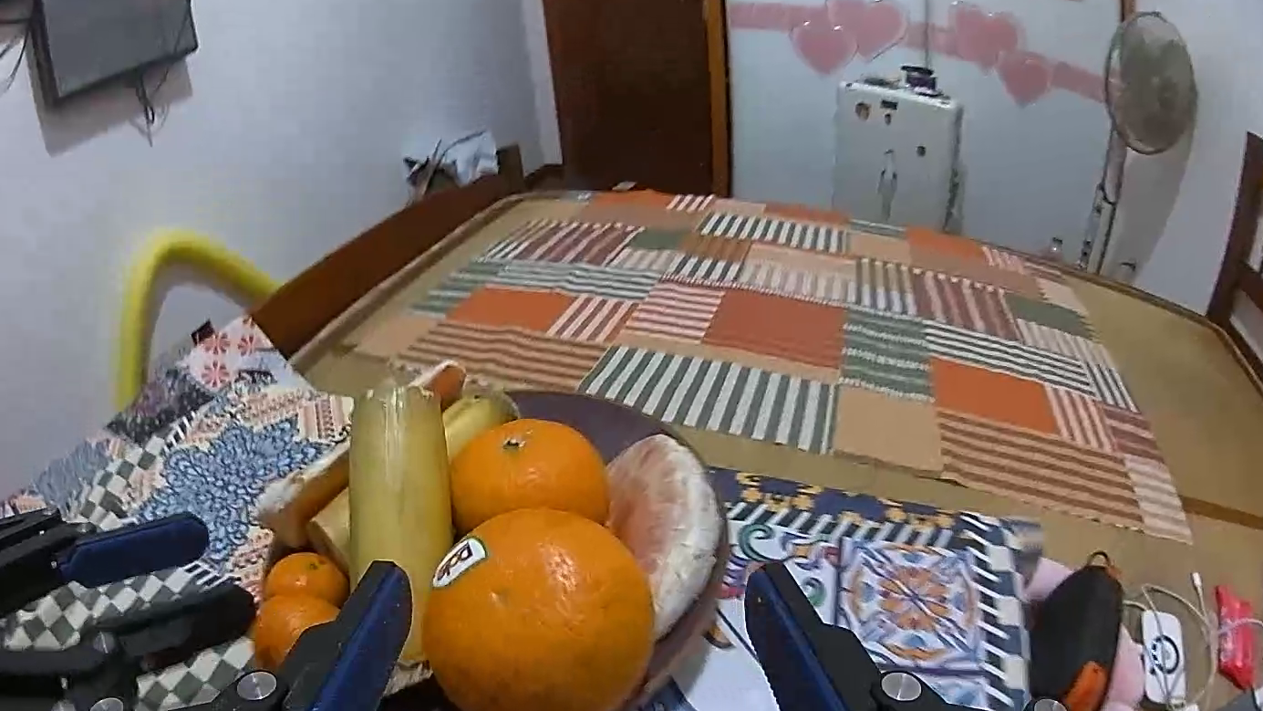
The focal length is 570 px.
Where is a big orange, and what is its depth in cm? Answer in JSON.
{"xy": [537, 624], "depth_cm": 13.2}
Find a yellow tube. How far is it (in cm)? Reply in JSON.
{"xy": [228, 270], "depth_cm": 120.2}
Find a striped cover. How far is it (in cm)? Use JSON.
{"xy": [821, 331], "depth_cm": 69.8}
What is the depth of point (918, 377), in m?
0.60
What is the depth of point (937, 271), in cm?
83.1
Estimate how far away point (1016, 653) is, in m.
0.16
